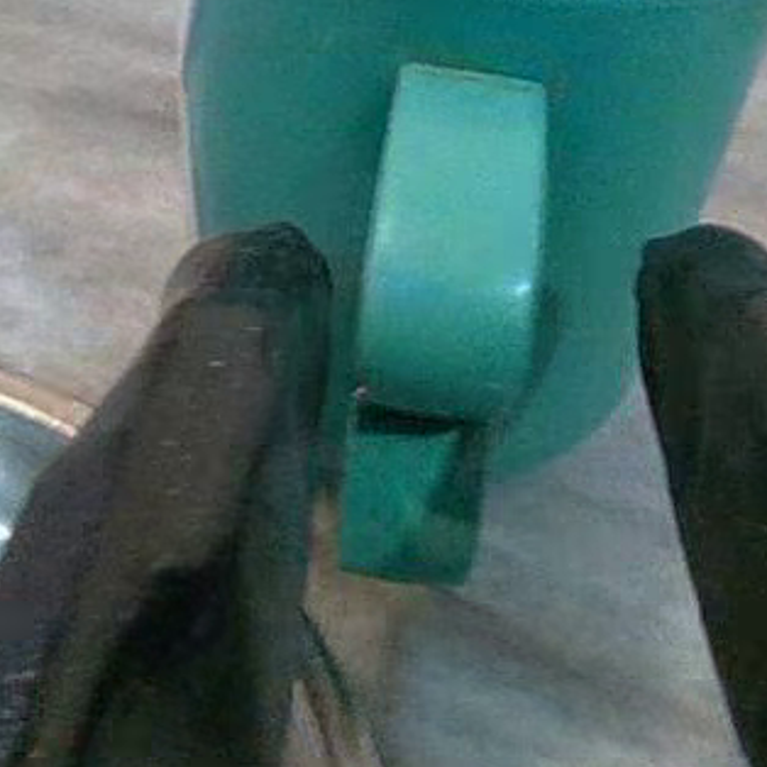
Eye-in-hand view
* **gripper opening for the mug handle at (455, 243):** 0.6 inches
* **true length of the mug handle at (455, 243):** 2.0 inches
